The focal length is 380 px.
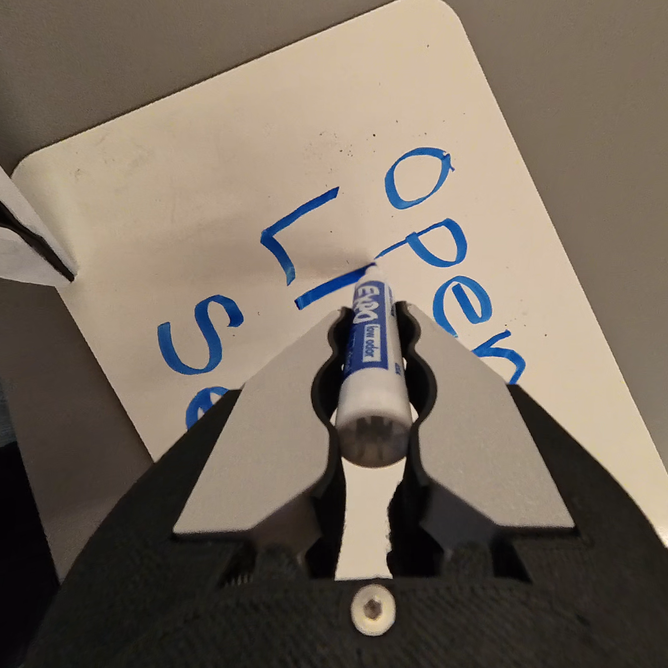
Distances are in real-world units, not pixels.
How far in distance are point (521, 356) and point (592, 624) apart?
0.533 ft

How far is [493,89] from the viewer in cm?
19.1

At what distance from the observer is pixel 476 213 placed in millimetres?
191

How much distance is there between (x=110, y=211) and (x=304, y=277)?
0.093 meters

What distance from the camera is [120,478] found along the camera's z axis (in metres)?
0.193

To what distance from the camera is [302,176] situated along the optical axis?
19.2 centimetres

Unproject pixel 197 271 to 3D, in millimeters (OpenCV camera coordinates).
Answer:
(-62, -30, 192)

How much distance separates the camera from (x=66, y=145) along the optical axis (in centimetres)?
19.3

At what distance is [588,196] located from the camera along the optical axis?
190 millimetres

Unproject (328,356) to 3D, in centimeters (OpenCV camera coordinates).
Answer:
(0.0, 0.6, 10.6)

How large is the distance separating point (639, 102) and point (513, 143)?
76 mm

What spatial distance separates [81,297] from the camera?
7.60 inches

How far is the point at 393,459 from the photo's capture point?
0.283 ft

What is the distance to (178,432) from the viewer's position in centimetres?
19.2

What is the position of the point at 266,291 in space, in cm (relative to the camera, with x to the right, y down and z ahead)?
(-3.1, -2.1, 19.2)
